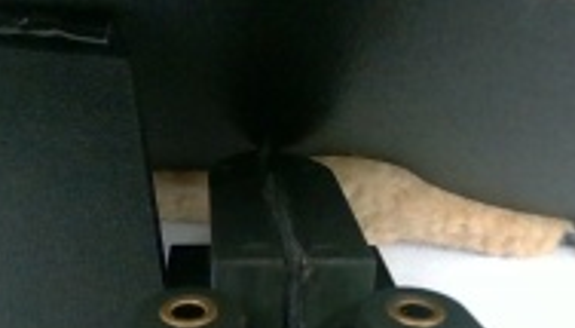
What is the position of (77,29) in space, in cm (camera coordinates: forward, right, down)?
(10.5, -3.3, -2.1)

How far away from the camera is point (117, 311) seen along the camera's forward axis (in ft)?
0.32

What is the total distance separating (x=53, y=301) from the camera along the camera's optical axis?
97mm

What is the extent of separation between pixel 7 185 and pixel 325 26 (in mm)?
58

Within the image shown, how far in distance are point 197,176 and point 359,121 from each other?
0.134 ft

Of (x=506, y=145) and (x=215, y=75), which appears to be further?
(x=506, y=145)

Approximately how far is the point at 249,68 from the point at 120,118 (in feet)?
0.08

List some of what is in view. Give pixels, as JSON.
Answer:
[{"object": "dark backing", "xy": [521, 68]}]

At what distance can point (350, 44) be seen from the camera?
11.3 centimetres

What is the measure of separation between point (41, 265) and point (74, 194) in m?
0.01

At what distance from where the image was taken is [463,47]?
0.373 feet

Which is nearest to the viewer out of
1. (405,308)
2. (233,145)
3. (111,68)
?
(405,308)

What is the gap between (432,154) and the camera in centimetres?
13.7

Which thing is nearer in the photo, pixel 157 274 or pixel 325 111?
pixel 157 274

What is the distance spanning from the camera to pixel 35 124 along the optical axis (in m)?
0.10

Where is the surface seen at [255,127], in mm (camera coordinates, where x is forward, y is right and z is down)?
(124, -6, -7)

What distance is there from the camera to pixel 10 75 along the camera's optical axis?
0.333ft

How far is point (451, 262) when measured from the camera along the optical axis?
0.17 metres
